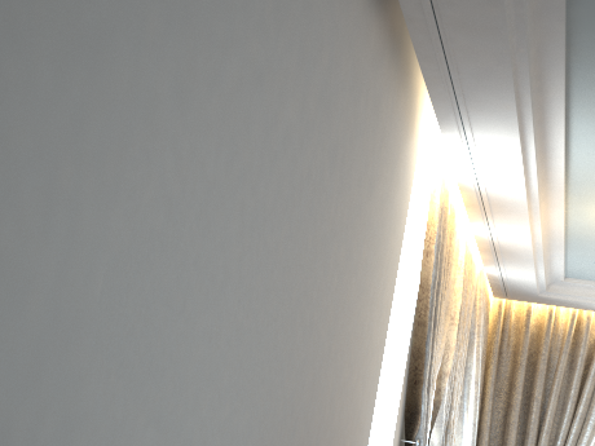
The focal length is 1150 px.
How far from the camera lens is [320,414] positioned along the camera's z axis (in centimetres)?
791

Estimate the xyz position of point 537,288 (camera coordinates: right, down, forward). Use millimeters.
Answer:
(3408, 948, 16532)

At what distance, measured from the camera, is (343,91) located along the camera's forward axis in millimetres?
7369

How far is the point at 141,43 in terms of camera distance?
420 centimetres

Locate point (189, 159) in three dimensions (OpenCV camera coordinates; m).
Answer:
(-0.45, -0.27, 4.82)

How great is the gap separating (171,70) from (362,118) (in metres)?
3.65

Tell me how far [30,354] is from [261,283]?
2.58m

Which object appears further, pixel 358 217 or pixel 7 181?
pixel 358 217

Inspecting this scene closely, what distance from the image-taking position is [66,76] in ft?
12.0

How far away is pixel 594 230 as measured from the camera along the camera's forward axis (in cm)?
1371

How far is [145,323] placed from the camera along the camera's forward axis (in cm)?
456

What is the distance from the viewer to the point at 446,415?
14039mm

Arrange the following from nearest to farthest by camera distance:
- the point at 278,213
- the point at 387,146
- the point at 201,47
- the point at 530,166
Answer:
the point at 201,47 < the point at 278,213 < the point at 387,146 < the point at 530,166

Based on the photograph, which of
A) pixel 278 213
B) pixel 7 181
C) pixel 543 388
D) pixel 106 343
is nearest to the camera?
pixel 7 181

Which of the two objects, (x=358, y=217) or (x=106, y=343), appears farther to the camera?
(x=358, y=217)

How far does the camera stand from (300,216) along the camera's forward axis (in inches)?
265

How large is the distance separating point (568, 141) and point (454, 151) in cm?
103

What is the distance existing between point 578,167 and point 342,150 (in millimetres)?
4542

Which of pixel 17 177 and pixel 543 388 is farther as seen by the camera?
pixel 543 388

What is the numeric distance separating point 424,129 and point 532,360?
7.91 meters

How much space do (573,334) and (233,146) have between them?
42.8 ft

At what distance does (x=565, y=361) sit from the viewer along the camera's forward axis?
56.8ft

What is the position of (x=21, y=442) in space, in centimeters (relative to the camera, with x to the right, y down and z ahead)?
(-89, 71, 363)
